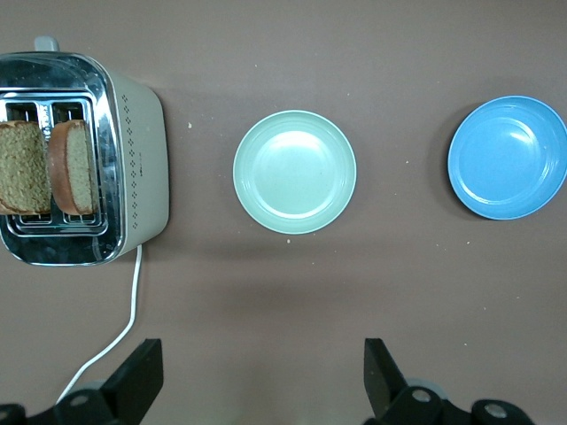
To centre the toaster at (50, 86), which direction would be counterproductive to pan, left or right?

right

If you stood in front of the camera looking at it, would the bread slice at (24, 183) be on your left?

no

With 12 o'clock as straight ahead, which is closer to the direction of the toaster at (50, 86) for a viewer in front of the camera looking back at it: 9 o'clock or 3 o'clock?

3 o'clock

